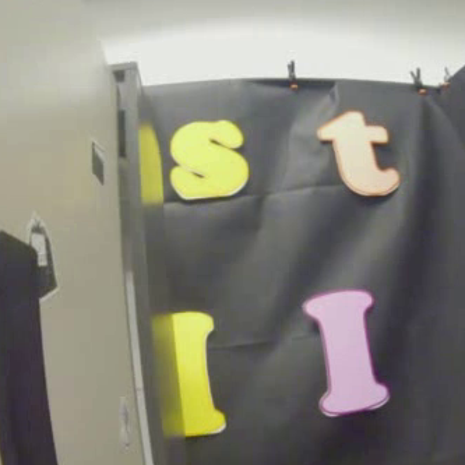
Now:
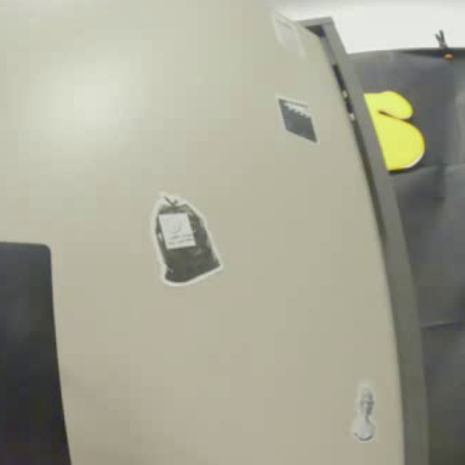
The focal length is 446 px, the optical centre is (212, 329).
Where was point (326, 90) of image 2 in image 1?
[112, 135]
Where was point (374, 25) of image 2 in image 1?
[231, 54]
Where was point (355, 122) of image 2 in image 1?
[122, 167]
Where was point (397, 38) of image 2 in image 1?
[244, 67]
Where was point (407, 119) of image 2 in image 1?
[236, 148]
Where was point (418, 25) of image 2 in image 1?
[273, 56]
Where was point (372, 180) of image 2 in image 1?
[124, 220]
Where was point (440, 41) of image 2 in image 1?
[290, 71]
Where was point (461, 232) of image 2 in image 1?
[271, 258]
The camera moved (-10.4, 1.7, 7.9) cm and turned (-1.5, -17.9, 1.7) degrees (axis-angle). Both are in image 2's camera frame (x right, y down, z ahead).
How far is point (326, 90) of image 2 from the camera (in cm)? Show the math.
In image 1: (112, 135)
Lens distortion: too large to triangulate
Estimated depth ≈ 37.9 cm
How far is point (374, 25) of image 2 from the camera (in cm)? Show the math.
In image 1: (231, 54)
Lens distortion: too large to triangulate
Estimated depth ≈ 97.2 cm
